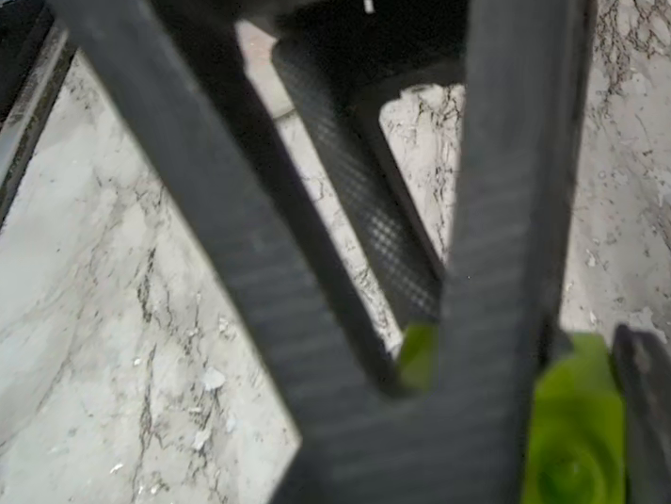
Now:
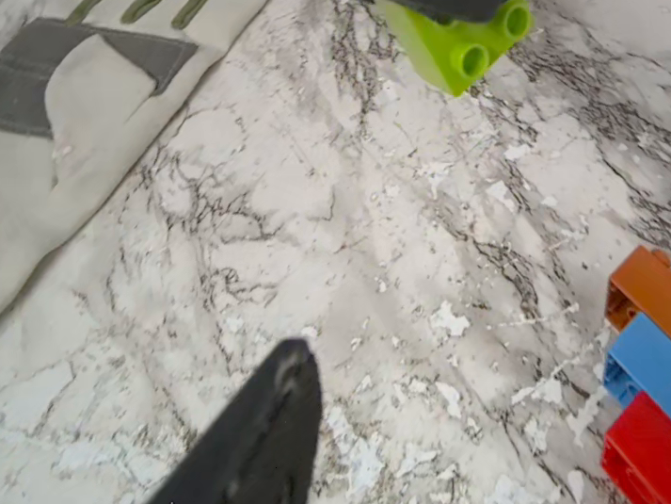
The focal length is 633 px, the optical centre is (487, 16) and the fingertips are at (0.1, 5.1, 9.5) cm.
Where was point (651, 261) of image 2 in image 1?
out of view
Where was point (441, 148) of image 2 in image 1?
out of view
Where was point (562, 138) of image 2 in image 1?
out of view
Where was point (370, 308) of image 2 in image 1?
[576, 275]
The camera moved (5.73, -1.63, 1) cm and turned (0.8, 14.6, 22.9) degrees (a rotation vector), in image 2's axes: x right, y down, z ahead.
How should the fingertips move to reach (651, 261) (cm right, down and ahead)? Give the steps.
Match in image 1: out of view, so can't triangulate
Estimated depth: about 24.3 cm
Right of the camera: about 6.3 cm
Down from the camera: about 8.8 cm
From the fingertips = (right, down, depth) - fingertips = (6.3, 8.8, 24.3) - (0.1, 5.1, 9.5) = (6.2, 3.7, 14.8) cm
Between the fingers? no
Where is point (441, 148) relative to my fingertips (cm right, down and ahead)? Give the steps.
Match in image 1: out of view, so can't triangulate
Estimated depth: about 32.4 cm
Right of the camera: about -2.4 cm
Down from the camera: about 6.3 cm
From the fingertips = (right, down, depth) - fingertips = (-2.4, 6.3, 32.4) - (0.1, 5.1, 9.5) = (-2.5, 1.2, 22.9) cm
Between the fingers? no
